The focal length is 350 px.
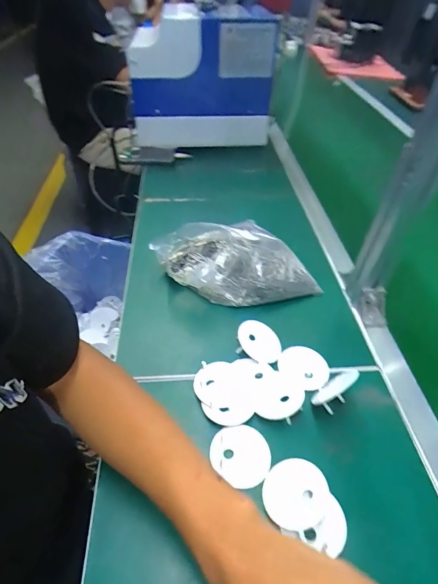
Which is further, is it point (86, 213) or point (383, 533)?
point (86, 213)

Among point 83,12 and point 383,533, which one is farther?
point 83,12

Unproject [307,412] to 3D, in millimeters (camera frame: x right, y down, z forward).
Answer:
(105, 143, 416)

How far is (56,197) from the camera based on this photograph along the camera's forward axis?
1.985 meters

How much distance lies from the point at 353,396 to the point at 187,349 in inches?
8.54

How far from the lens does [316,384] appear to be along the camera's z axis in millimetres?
443

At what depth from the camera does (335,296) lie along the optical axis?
0.552 meters

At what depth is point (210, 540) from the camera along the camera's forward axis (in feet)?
0.811

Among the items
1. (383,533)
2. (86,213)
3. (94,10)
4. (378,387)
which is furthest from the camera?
(86,213)

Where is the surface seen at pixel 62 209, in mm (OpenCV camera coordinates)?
(-860, -451, 1930)

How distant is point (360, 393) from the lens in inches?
17.05

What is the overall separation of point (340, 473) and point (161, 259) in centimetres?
38.3

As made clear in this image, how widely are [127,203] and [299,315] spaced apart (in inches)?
31.93

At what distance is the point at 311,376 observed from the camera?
1.486 feet

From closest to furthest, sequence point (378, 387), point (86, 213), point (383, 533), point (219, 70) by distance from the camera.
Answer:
1. point (383, 533)
2. point (378, 387)
3. point (219, 70)
4. point (86, 213)

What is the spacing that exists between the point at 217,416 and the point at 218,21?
0.713m

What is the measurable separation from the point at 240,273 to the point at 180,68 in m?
0.550

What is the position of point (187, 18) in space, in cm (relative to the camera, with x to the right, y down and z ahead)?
(-6.3, -53.8, 69.2)

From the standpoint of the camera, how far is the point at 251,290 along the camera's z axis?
0.519 metres

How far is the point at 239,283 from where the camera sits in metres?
0.523

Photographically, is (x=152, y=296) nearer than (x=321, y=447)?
No

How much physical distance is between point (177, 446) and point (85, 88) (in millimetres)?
1201

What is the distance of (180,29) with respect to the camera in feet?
2.444
